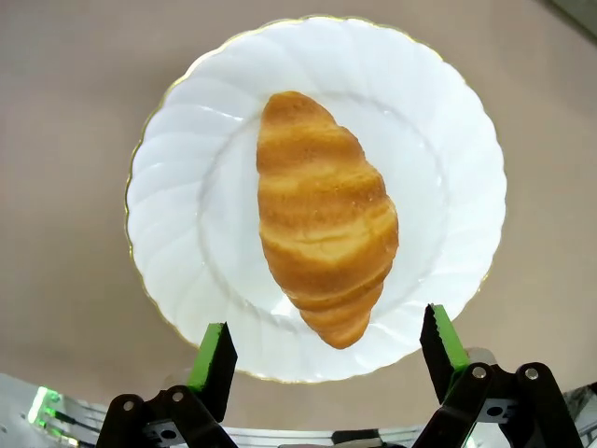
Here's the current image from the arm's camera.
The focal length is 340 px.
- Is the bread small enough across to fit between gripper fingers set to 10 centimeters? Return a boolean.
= true
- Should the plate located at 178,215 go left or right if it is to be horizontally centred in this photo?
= right
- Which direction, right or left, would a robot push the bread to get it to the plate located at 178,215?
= left
